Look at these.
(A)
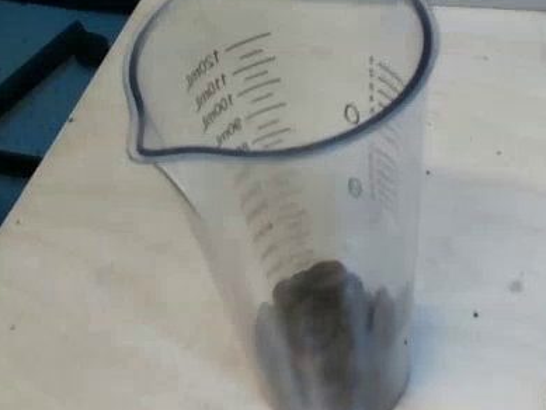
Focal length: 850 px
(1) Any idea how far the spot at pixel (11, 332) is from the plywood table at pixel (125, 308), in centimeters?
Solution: 3.3 cm
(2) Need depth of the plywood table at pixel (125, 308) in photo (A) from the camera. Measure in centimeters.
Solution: 24.4 cm
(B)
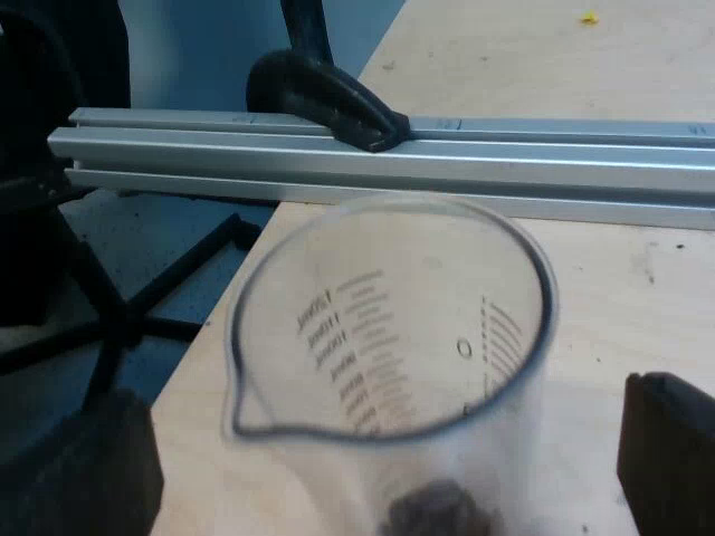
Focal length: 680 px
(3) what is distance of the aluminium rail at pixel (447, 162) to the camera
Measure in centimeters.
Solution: 27.3 cm
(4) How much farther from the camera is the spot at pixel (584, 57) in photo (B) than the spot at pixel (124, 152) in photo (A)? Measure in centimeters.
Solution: 7.8 cm
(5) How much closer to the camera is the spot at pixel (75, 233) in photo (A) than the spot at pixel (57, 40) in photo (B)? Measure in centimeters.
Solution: 37.9 cm
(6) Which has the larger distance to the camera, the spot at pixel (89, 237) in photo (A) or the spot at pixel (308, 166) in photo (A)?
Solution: the spot at pixel (89, 237) in photo (A)
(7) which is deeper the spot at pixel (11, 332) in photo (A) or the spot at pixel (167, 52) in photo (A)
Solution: the spot at pixel (11, 332) in photo (A)
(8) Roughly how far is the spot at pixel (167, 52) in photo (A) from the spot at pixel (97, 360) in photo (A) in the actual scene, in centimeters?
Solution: 10.9 cm
